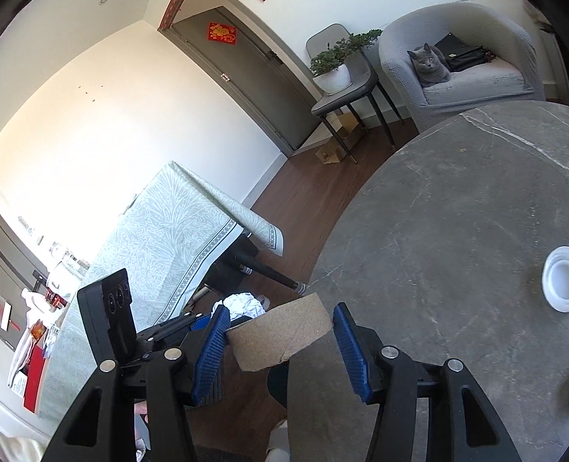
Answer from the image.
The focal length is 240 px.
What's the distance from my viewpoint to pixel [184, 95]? 173.2 cm.
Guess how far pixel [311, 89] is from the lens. 250.6 cm.
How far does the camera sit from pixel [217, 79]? 191.2 cm.
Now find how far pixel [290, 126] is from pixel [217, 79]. 94.1 cm.
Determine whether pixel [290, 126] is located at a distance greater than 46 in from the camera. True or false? True.
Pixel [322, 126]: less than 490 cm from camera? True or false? True.
